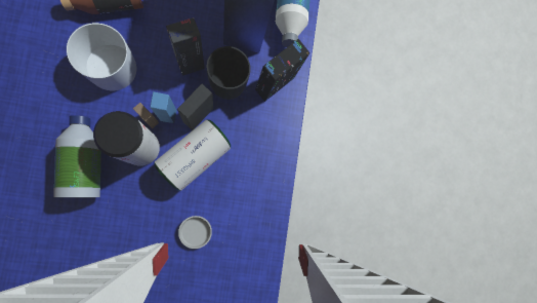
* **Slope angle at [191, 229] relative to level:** 0°
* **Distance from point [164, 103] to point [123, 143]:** 9 cm
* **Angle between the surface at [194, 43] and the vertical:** 0°
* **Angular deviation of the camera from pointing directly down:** 13°
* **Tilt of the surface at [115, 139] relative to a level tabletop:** 0°
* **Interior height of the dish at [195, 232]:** 1 cm
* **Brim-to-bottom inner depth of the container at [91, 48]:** 6 cm
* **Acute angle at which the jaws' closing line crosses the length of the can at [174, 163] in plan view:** 43°
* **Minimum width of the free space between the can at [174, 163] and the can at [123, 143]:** 1 cm
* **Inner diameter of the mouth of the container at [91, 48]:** 9 cm
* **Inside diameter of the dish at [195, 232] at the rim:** 5 cm
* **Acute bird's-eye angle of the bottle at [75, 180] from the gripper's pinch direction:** 89°
